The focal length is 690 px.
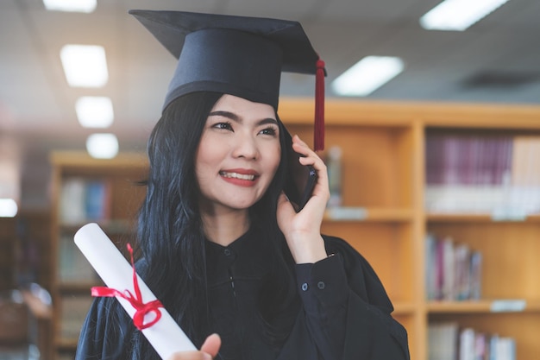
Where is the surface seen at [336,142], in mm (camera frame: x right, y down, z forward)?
(331, -188, 3402)

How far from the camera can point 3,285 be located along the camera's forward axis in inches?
356

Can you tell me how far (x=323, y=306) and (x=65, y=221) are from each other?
408 centimetres

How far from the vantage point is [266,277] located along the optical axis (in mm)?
1453

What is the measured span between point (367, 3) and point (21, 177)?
11.8 m

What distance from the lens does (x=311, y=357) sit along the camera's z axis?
4.37 ft

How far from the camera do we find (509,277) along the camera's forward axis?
3.55 m

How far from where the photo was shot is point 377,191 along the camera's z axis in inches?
135

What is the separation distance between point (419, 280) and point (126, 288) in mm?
2267

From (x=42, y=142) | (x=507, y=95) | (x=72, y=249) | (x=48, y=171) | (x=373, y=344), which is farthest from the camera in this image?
(x=48, y=171)

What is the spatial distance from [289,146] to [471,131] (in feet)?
7.61

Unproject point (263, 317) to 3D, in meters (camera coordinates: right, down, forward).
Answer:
(-0.01, 0.28, 1.41)

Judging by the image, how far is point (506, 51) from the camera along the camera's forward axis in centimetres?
583

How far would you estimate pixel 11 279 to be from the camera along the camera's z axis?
362 inches

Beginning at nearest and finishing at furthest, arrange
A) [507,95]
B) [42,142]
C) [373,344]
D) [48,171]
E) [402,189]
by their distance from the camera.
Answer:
[373,344], [402,189], [507,95], [42,142], [48,171]

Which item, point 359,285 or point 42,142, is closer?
point 359,285

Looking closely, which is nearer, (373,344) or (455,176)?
(373,344)

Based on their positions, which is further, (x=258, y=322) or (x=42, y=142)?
(x=42, y=142)

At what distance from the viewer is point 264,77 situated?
1.41 meters

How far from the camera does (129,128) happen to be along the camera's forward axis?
32.1 feet

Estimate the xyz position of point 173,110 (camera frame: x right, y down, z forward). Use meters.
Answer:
(-0.19, -0.14, 1.39)

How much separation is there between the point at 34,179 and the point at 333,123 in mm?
12917

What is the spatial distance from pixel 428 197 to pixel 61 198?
2.84m
